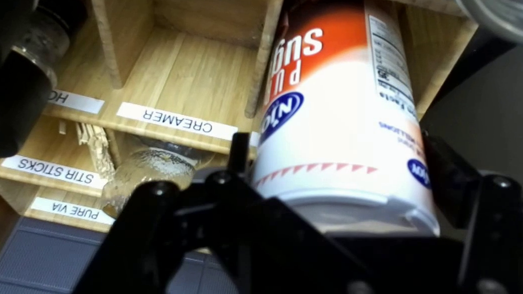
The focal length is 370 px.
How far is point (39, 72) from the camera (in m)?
0.213
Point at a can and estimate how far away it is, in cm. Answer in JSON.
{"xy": [339, 123], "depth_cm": 14.1}
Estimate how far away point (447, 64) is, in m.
0.194
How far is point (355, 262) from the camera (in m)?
0.076
